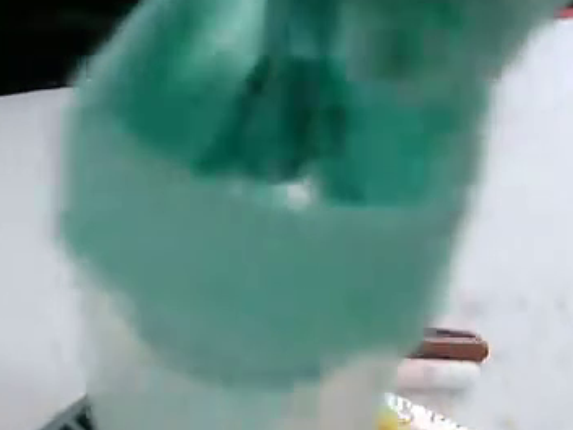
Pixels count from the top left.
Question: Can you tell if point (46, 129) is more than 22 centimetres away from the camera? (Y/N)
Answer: Y

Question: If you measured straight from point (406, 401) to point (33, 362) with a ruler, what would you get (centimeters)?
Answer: ~15.6 centimetres

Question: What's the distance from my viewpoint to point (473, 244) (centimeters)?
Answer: ~38.1 centimetres

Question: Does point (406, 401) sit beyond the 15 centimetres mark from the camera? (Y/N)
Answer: Y

